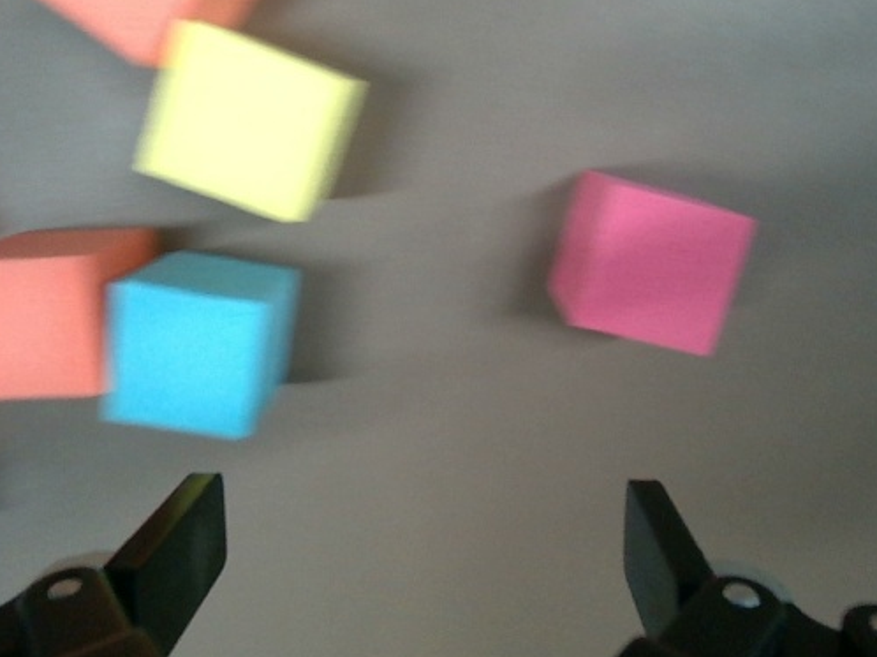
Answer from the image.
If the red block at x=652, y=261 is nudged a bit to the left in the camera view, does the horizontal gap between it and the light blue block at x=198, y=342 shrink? yes
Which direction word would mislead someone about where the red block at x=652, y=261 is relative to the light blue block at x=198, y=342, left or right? left
